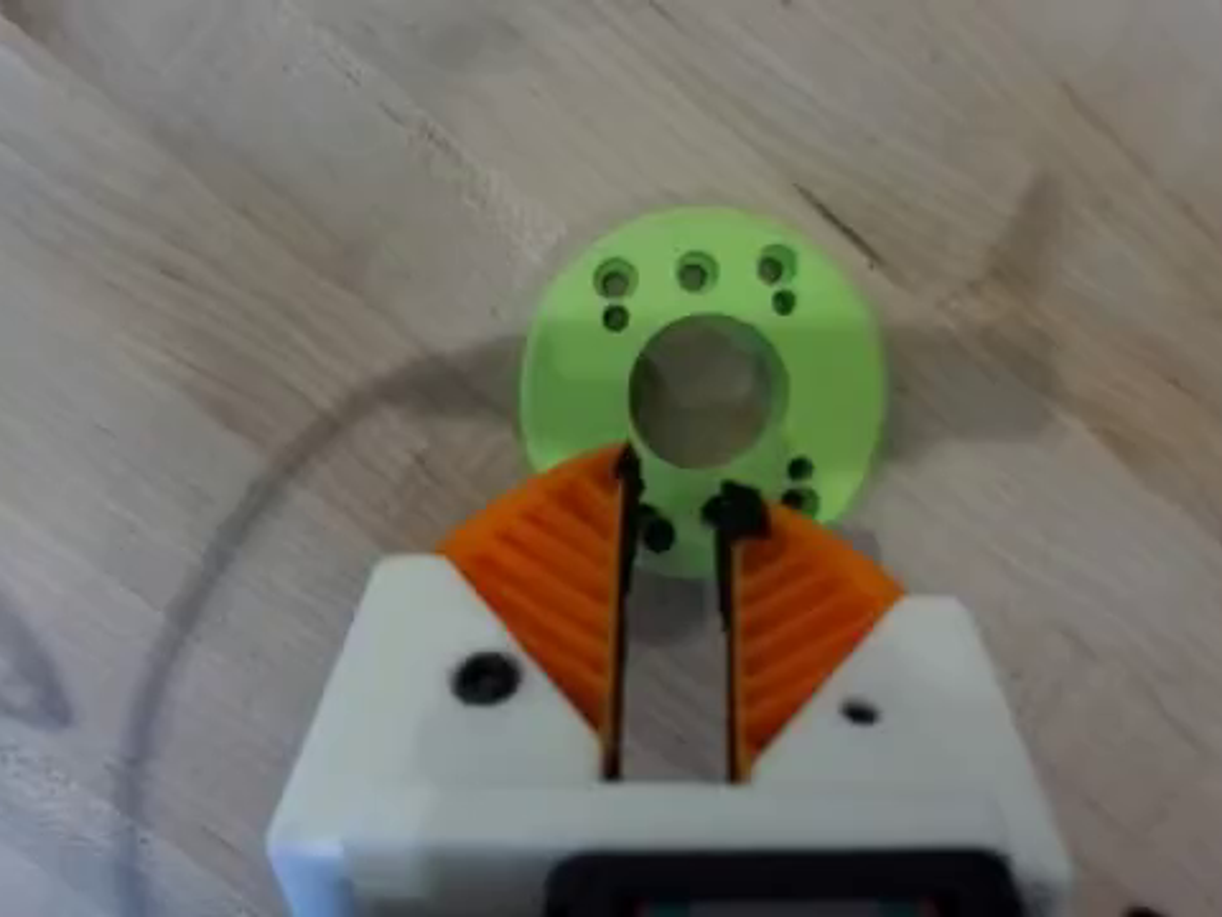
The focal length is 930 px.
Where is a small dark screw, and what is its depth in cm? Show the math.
Pixel: (487, 676)
Opposite edges: (454, 678), (520, 678)
Size in pixels = 520 - 454 = 66 px
Real size ~ 1.0 cm
Distance from the camera = focal length * real size / size in pixels = 930 * 1.0 / 66 = 14.1 cm
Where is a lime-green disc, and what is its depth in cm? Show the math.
Pixel: (709, 266)
Opposite edges: (571, 262), (843, 508)
Size in pixels = sqrt((843 - 571)**2 + (508 - 262)**2) = 367 px
Real size ~ 8.1 cm
Distance from the camera = focal length * real size / size in pixels = 930 * 8.1 / 367 = 20.5 cm
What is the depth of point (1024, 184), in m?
0.242
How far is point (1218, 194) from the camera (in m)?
0.247
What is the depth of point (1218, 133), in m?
0.246
